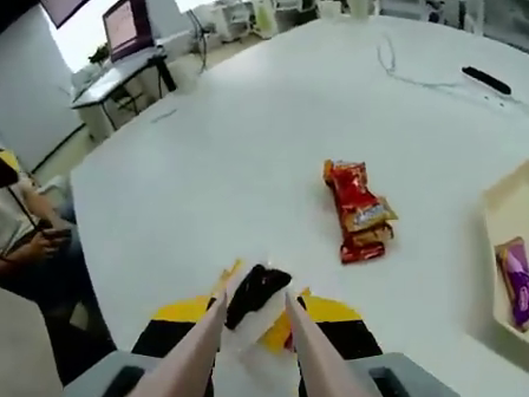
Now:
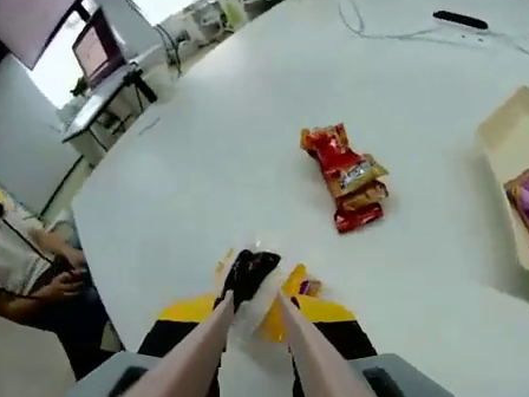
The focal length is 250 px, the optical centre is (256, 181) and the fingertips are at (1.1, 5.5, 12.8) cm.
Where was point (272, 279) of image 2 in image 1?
[281, 296]
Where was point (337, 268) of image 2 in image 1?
[338, 293]
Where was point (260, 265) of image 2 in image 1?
[272, 281]
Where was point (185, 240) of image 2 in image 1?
[190, 242]
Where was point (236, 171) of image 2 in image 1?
[250, 184]
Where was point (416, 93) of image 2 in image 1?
[433, 145]
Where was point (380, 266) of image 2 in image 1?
[375, 299]
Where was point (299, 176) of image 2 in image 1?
[312, 203]
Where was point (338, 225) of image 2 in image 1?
[343, 255]
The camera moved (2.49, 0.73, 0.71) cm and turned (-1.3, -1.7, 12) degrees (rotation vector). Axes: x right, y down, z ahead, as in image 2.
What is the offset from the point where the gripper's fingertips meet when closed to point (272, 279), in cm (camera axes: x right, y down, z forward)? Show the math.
In image 1: (281, 296)
Lens distortion: too large to triangulate
Estimated depth ≈ 14.1 cm
Right of the camera ≈ 0.9 cm
Down from the camera ≈ 5.9 cm
From the fingertips = (right, down, depth) − fingertips = (0.9, 5.9, 14.1) − (1.1, 5.5, 12.8) = (-0.2, 0.4, 1.3) cm
Between the fingers? maybe
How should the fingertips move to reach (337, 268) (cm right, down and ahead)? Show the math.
In image 1: (338, 293)
Lens distortion: too large to triangulate
Estimated depth ≈ 16.6 cm
Right of the camera ≈ 5.8 cm
Down from the camera ≈ 6.3 cm
From the fingertips = (right, down, depth) − fingertips = (5.8, 6.3, 16.6) − (1.1, 5.5, 12.8) = (4.7, 0.8, 3.8) cm
Between the fingers? no
